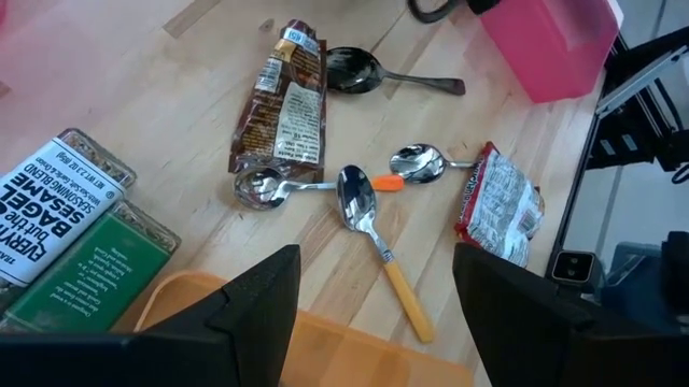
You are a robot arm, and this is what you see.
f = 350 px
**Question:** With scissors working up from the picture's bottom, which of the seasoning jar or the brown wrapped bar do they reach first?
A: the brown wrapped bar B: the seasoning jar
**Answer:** B

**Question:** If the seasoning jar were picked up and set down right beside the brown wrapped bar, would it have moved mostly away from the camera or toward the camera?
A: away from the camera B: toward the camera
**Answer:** A

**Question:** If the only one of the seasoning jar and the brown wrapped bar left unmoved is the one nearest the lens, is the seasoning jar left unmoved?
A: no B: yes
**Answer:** B

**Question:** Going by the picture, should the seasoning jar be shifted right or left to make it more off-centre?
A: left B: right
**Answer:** A

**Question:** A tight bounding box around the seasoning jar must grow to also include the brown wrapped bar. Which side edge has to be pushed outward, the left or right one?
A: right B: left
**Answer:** A

